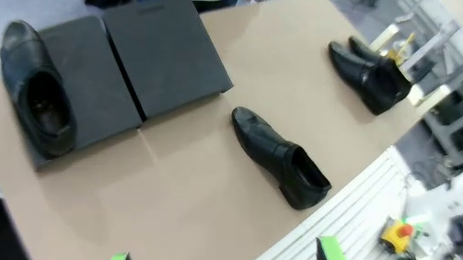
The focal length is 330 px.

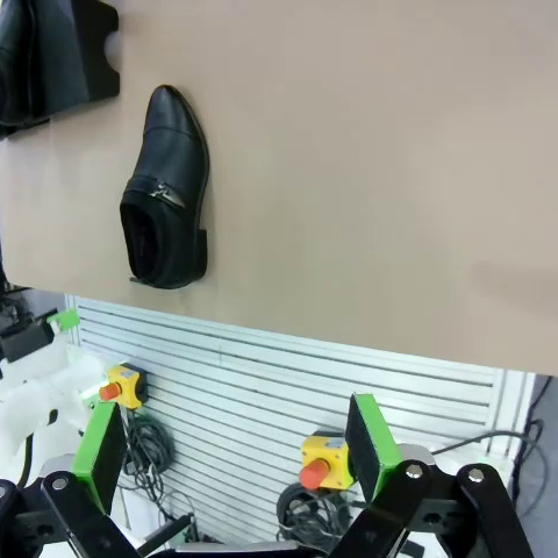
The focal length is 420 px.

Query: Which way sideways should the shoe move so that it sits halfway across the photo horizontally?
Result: right
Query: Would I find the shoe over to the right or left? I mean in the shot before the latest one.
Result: right
